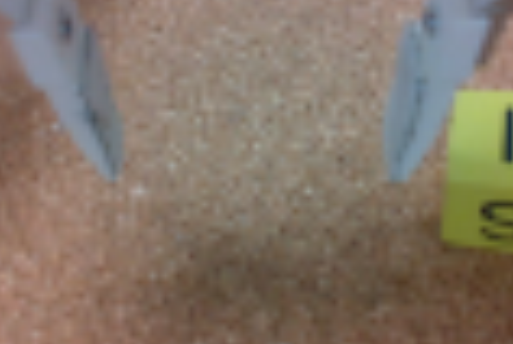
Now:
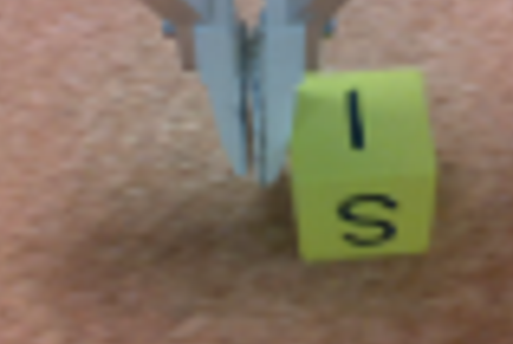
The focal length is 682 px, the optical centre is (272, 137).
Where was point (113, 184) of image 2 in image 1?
[291, 185]
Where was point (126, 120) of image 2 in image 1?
[292, 125]
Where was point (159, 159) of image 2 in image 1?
[327, 162]
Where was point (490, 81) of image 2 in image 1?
out of view
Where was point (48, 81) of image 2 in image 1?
[216, 89]
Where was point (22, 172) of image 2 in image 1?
[211, 173]
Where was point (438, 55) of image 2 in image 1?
out of view
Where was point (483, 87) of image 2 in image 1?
out of view
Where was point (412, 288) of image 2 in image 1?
out of view
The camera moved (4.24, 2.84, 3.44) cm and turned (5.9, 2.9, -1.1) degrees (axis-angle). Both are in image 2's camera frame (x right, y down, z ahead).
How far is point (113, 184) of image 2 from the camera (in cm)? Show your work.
Same point in image 1: (291, 185)
Lens distortion: small
Without the rotation = (291, 185) rotated by (-5.9, -2.9, 1.1) degrees = (255, 256)
Disparity in x = 255 − 113 = 142 px
Pixels from centre = 255 − 272 = -17 px
Depth = (focal length × move right − pixels from centre × move ahead) / disparity = (682 × 4.24 − (-17) × 3.44) / 142 = (2891.68 − (-58.48)) / 142 = 2950.16 / 142 = 20.8 cm
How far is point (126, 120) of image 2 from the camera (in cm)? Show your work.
Same point in image 1: (292, 125)
Lens distortion: small
Without the rotation = (292, 125) rotated by (-5.9, -2.9, 1.1) degrees = (257, 195)
Disparity in x = 257 − 126 = 131 px
Pixels from centre = 257 − 272 = -15 px
Depth = (focal length × move right − pixels from centre × move ahead) / disparity = (682 × 4.24 − (-15) × 3.44) / 131 = (2891.68 − (-51.6)) / 131 = 2943.28 / 131 = 22.5 cm
